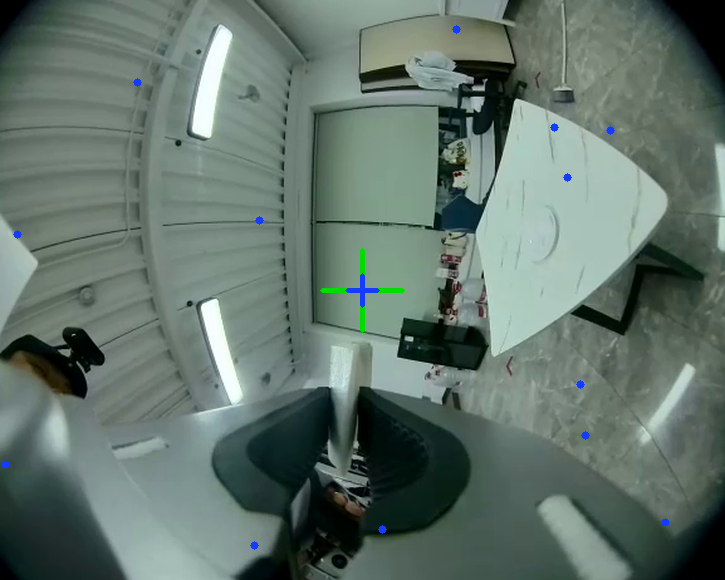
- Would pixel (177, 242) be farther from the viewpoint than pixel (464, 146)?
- No
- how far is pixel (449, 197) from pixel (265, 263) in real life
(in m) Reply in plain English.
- Roughly 2.90 metres.
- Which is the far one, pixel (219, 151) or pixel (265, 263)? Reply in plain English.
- The more distant is pixel (265, 263).
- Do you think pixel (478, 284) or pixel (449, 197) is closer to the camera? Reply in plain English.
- Pixel (478, 284).
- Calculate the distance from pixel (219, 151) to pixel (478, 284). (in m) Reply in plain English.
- About 3.35 metres apart.
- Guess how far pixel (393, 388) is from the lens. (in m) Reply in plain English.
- Pixel (393, 388) sits about 3.48 metres away.
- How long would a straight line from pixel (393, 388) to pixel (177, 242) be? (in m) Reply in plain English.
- approx 3.99 metres
